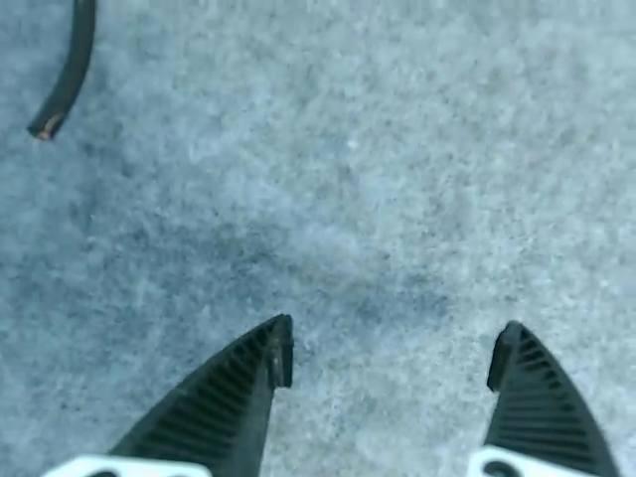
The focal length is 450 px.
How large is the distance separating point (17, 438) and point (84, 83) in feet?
0.33

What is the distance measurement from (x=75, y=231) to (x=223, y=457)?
80 millimetres

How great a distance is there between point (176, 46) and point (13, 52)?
0.149 ft

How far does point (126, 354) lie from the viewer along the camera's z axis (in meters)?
0.12

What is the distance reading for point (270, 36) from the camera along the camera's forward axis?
0.14 m

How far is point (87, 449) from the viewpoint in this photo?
4.76 inches

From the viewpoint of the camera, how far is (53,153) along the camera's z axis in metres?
0.13

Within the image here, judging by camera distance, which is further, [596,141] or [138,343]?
[596,141]

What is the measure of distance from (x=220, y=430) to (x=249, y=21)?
114 millimetres

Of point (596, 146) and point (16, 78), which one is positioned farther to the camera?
point (596, 146)

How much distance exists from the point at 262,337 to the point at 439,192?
0.07 m

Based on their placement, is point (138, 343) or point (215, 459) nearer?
point (215, 459)

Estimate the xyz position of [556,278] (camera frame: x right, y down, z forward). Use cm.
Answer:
(7.3, 1.3, 14.4)

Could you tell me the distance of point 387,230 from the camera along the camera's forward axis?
0.14 meters

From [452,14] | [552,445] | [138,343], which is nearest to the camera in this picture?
[552,445]

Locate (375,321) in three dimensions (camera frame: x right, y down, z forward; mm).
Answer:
(14, 25, 135)

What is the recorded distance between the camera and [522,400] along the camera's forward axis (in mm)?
91

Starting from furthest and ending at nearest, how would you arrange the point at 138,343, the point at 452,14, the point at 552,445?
the point at 452,14 > the point at 138,343 > the point at 552,445

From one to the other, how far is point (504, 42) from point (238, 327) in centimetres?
12.4

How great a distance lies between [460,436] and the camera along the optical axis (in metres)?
0.14

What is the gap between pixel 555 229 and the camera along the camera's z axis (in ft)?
0.48

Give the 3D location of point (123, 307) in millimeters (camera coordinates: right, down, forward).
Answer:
(-57, 19, 125)

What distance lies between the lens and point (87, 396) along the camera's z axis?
122 mm
